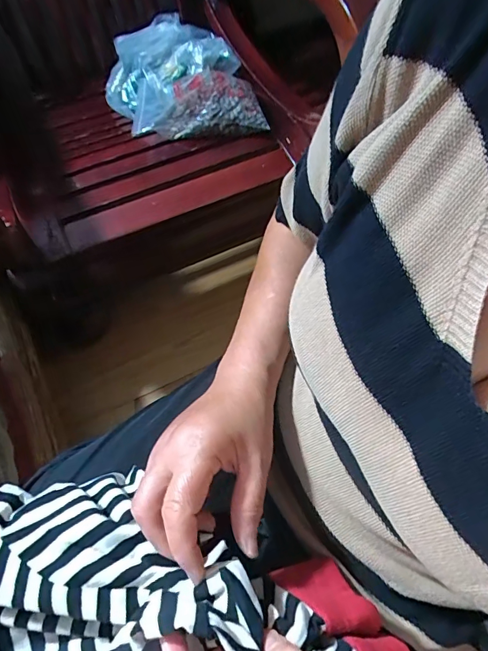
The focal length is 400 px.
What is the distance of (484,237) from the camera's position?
186mm

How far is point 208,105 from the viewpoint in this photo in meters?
0.68

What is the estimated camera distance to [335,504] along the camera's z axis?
0.997 ft

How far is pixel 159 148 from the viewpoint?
2.319ft

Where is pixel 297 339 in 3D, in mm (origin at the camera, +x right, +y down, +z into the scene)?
(38, 10, 290)

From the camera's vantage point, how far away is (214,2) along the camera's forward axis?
77.7cm

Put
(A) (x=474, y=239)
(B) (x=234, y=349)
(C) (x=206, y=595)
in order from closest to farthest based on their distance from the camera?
1. (A) (x=474, y=239)
2. (C) (x=206, y=595)
3. (B) (x=234, y=349)

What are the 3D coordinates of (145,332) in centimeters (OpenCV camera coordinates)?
(-21.8, 1.7, 88.7)

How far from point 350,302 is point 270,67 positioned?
2.888ft

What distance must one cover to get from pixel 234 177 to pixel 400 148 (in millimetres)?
509

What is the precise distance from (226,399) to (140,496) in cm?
9.0

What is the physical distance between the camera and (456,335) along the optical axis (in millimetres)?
200

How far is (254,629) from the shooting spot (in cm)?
22.8

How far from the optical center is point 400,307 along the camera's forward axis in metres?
0.22

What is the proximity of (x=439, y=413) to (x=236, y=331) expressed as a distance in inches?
7.86

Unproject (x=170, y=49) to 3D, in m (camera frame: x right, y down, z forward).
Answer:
(-0.134, -0.507, 0.736)

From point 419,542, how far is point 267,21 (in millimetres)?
979

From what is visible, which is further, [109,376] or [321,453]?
[109,376]

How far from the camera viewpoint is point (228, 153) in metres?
0.69

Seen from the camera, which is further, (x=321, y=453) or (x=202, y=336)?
(x=202, y=336)

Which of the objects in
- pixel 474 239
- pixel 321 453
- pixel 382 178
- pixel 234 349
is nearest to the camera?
pixel 474 239

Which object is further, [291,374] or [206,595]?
[291,374]

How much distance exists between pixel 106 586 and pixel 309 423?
180mm
